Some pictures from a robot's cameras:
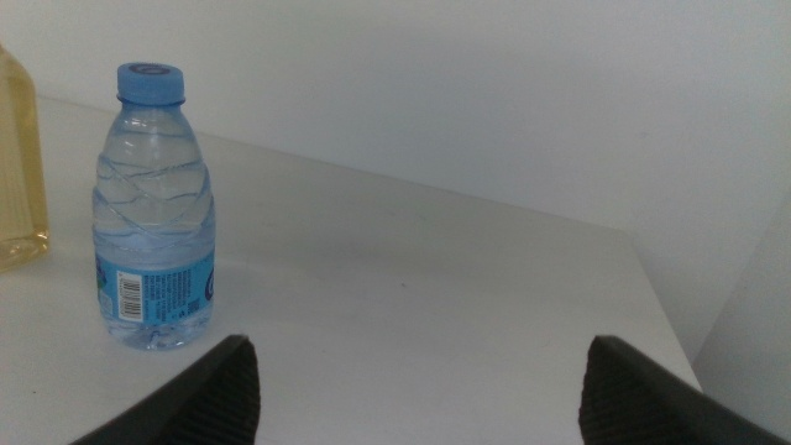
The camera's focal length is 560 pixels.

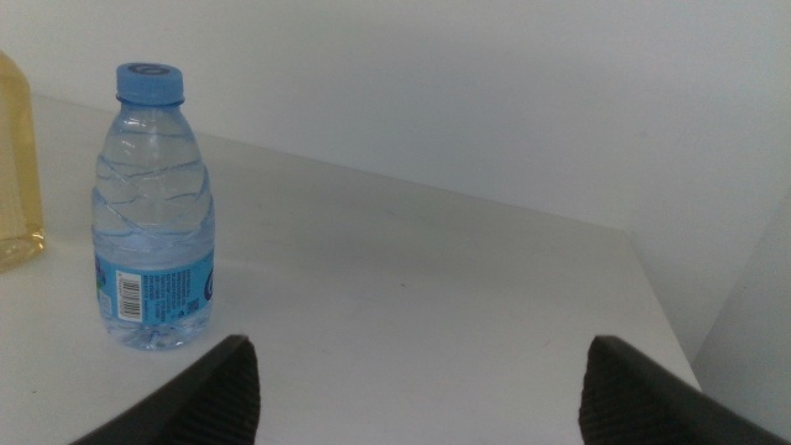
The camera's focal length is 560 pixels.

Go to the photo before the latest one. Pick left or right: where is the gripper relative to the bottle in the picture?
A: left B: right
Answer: B
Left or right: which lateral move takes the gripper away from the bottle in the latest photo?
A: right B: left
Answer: A
